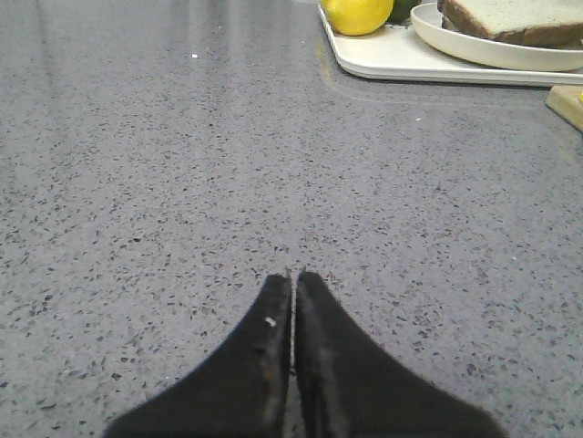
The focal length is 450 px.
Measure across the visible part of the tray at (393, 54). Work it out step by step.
True size ≈ 20.6 cm
Edges: (329, 39), (554, 84)
Size in the image = √((554 − 329)² + (84 − 39)²) = 229 px
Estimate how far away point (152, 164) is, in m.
0.254
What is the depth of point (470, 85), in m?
0.397
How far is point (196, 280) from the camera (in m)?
0.182
